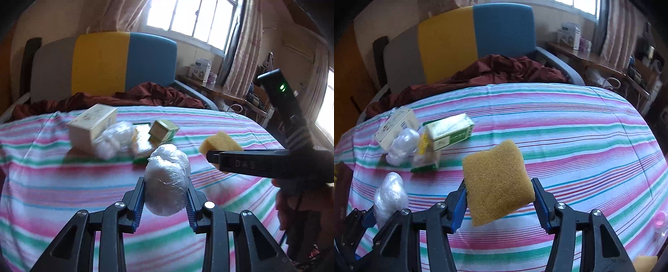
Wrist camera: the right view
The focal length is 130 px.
Looking at the picture, what's the actual width of the yellow sponge at (497, 184), in meters? No need to be exact. -> around 0.05 meters
Straight-line distance, the yellow sponge at (497, 184) to the striped bedspread at (573, 125), in meters? No need to be exact. -> around 0.20 meters
